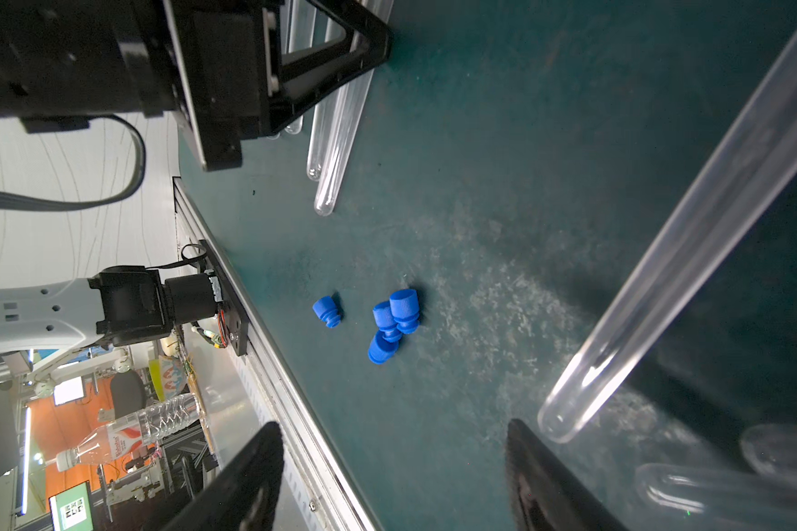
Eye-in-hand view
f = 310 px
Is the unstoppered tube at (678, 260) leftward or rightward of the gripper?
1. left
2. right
2
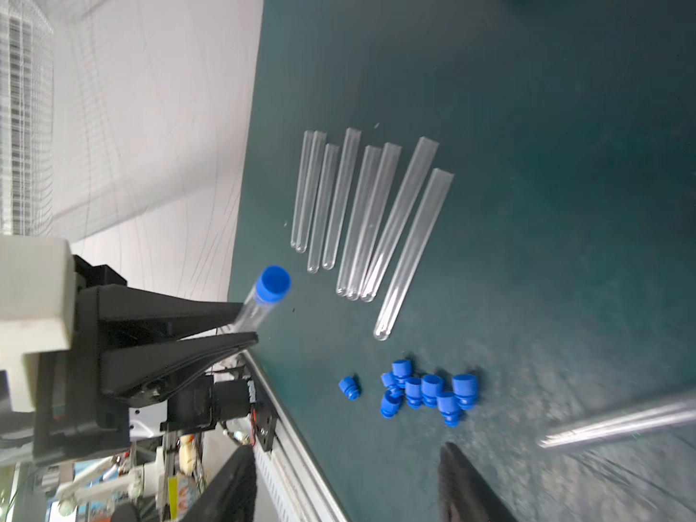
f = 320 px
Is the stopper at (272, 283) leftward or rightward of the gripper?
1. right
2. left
2
